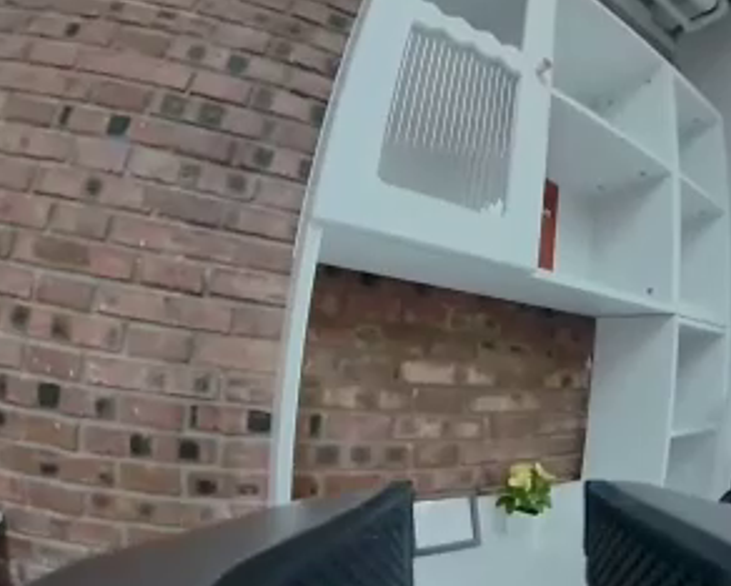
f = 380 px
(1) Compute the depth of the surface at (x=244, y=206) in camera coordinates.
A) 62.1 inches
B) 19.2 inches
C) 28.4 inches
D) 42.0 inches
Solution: C)
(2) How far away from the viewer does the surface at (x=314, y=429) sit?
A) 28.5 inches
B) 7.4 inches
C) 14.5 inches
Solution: A)
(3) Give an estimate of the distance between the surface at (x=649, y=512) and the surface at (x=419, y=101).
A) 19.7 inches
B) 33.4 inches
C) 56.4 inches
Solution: A)
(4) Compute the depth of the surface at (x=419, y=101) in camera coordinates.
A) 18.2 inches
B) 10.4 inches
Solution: A)
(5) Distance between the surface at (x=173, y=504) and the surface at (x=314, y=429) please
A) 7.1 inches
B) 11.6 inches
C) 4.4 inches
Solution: B)
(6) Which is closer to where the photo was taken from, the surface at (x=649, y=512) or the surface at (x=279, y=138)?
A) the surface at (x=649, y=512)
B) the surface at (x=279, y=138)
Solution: A)
